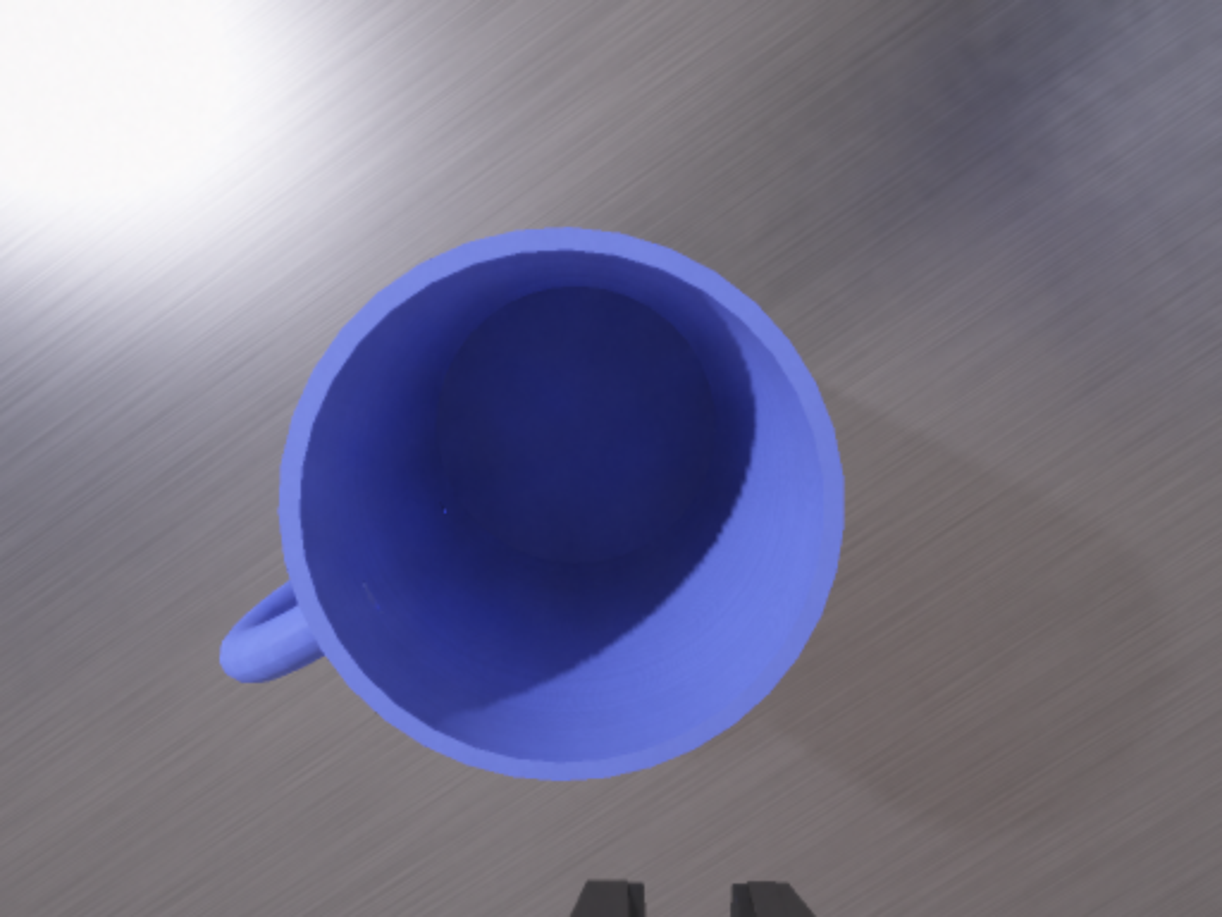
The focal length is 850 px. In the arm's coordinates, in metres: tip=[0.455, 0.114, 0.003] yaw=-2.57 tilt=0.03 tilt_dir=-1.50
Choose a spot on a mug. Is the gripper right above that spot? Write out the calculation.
Mug: pixel (554, 507)
Where the gripper would land: (659, 745)
Offset right in the image ≈ -0.020 m
Offset up in the image ≈ 0.013 m
Image right, in the arm's axes = (cos(yaw), sin(yaw)) = (cos(-2.57), sin(-2.57)) = (-0.841, -0.541)
Image up, in the arm's axes = (-sin(yaw), cos(yaw)) = (0.541, -0.841)
Move = offset right × image right + offset up × image up = -0.020 × (-0.841, -0.541) + 0.013 × (0.541, -0.841) = (0.024, 0.000) m
New position = tip + move = (0.455, 0.114) + (0.024, 0.000) = (0.479, 0.114) m
Distance to move = √(0.024² + 0.000²) = 0.024 m
Lined up (within 0.02 m)? 0.024 ≥ 0.02, so no
